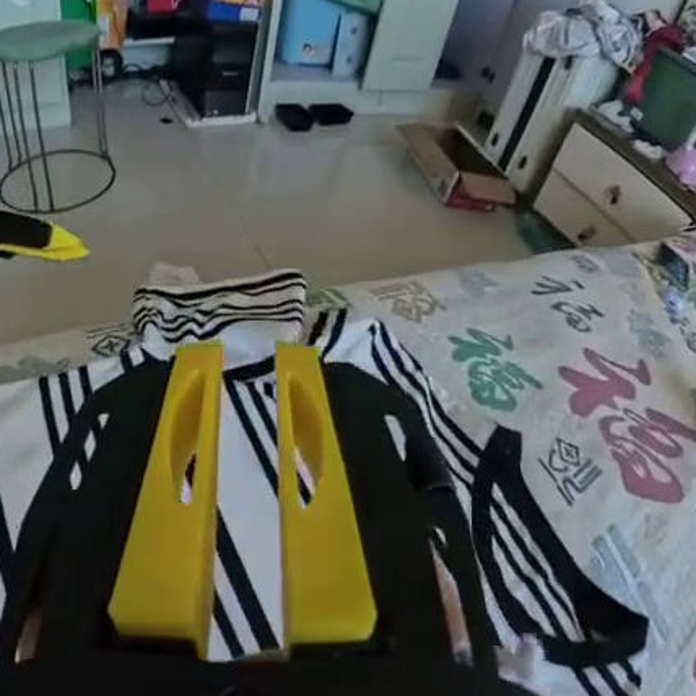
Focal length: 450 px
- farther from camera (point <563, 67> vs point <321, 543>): point <563, 67>
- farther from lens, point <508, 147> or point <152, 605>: point <508, 147>
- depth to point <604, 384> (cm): 61
